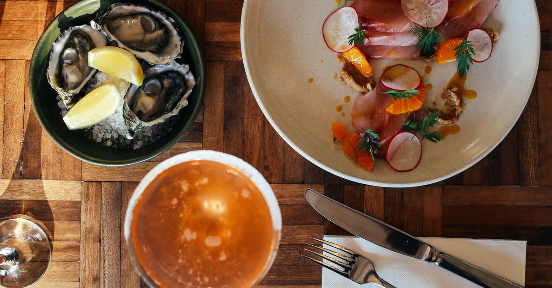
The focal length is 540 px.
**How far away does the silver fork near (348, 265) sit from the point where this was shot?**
About 0.437 m

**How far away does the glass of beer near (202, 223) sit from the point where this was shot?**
About 0.388 m

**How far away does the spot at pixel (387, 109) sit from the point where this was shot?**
About 0.433 m

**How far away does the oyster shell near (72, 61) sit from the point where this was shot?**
About 0.422 m

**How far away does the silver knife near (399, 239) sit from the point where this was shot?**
About 0.436 m

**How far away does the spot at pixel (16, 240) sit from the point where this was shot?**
About 0.446 m

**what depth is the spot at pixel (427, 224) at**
About 0.453 m

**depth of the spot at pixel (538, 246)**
About 0.456 m

